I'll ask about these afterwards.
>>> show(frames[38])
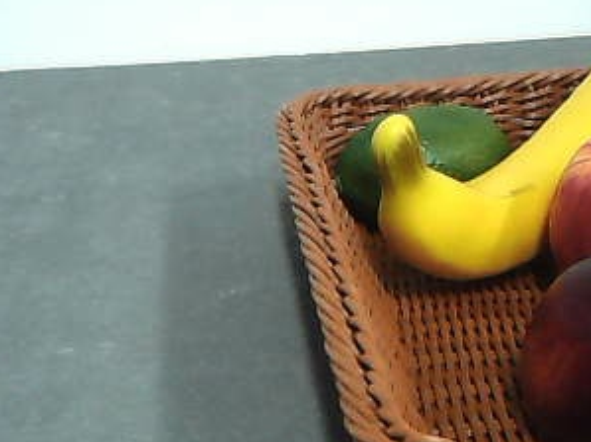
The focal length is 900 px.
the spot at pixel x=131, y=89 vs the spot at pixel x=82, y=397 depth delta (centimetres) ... 33.3
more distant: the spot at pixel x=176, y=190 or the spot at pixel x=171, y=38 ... spot at pixel x=171, y=38
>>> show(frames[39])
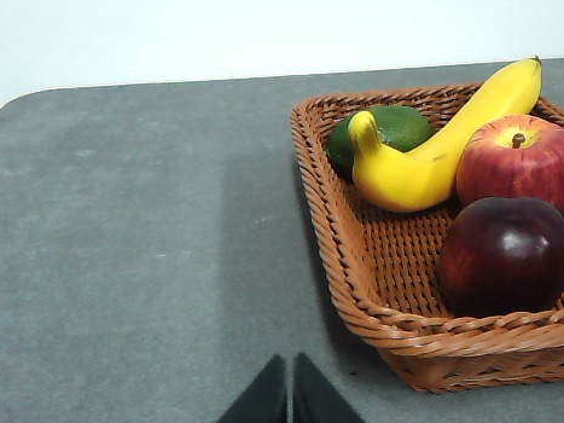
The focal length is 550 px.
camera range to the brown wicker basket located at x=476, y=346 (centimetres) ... 20.6
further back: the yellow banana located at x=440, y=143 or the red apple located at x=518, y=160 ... yellow banana
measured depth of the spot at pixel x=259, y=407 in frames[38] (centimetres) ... 33.0
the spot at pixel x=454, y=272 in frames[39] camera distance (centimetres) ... 27.4
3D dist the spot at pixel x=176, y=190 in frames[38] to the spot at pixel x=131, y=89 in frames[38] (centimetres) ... 19.1
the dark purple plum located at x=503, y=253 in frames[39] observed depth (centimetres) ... 25.6
